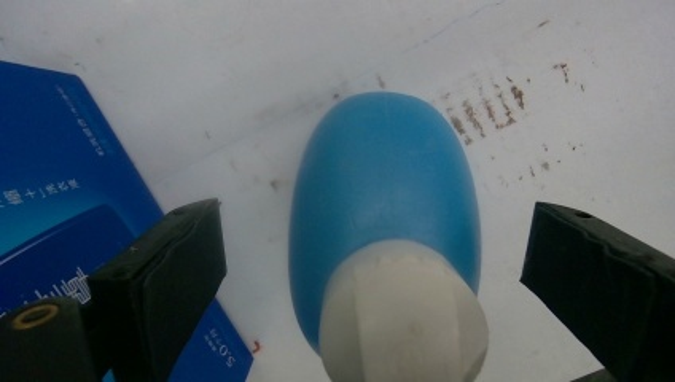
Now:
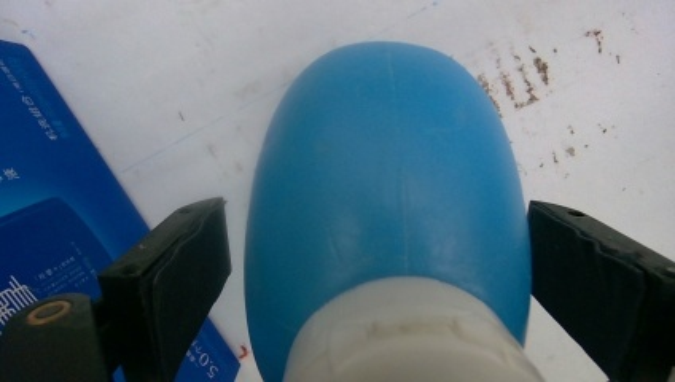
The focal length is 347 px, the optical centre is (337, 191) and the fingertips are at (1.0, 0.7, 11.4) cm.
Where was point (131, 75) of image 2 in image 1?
[165, 100]
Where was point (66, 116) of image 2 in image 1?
[109, 136]
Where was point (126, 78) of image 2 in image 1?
[161, 103]
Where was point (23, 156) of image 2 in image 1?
[78, 169]
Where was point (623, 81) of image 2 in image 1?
[587, 107]
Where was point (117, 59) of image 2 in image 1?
[154, 87]
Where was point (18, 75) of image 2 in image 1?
[74, 101]
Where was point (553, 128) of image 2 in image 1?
[529, 146]
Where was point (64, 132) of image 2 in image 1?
[109, 149]
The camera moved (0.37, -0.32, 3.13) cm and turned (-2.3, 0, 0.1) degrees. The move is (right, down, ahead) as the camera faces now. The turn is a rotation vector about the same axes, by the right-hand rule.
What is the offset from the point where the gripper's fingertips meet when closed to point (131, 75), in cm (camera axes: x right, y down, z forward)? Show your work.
Match in image 1: (165, 100)
Lens distortion: small
Without the rotation = (165, 100) rotated by (2.3, 0, -0.1) degrees = (163, 85)
Parallax in x = 163 - 131 = 32 px
Pixels from centre = 163 - 337 = -174 px
Depth = (focal length · move right - pixels from centre · move ahead) / parallax = (347 · 0.37 - (-174) · 3.13) / 32 = (128.39 - (-544.62)) / 32 = 673.01 / 32 = 21.0 cm
Right of the camera ≈ -12.6 cm
Down from the camera ≈ -7.1 cm
From the fingertips = (right, down, depth) - fingertips = (-12.6, -7.1, 21.0) - (1.0, 0.7, 11.4) = (-13.6, -7.8, 9.6) cm
If I closed now, would that point be between the fingertips? no
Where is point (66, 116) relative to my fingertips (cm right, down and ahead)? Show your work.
Match in image 1: (109, 136)
Lens distortion: small
Without the rotation = (109, 136) rotated by (2.3, 0, -0.1) degrees = (107, 122)
Parallax in x = 107 - 66 = 41 px
Pixels from centre = 107 - 337 = -230 px
Depth = (focal length · move right - pixels from centre · move ahead) / parallax = (347 · 0.37 - (-230) · 3.13) / 41 = (128.39 - (-719.9)) / 41 = 848.29 / 41 = 20.7 cm
Right of the camera ≈ -16.4 cm
Down from the camera ≈ -4.5 cm
From the fingertips = (right, down, depth) - fingertips = (-16.4, -4.5, 20.7) - (1.0, 0.7, 11.4) = (-17.4, -5.2, 9.3) cm
If I closed now, would that point be between the fingertips? no
